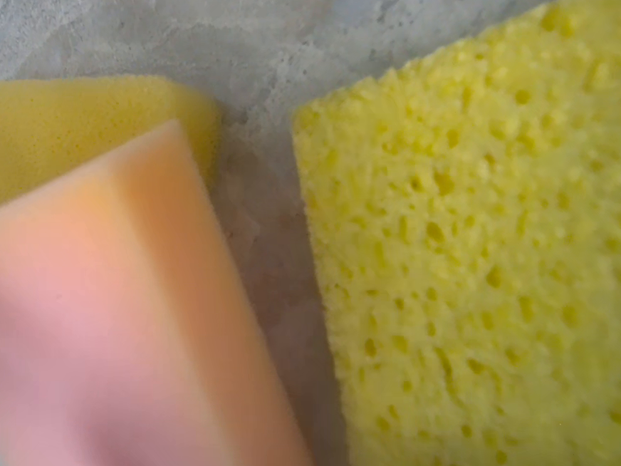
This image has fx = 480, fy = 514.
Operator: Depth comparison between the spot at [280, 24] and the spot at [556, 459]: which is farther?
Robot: I'd go with the spot at [280, 24].
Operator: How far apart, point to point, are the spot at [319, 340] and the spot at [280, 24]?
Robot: That's roughly 7.9 cm.
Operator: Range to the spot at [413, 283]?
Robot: 10.2 cm.
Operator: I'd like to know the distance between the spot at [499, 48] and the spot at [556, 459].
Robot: It's about 6.6 cm.
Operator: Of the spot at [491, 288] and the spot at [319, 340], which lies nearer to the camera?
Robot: The closer one is the spot at [491, 288].
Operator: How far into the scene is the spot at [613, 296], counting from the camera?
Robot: 9.2 cm or so.
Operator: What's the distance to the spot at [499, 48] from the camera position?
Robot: 9.8 cm, roughly.
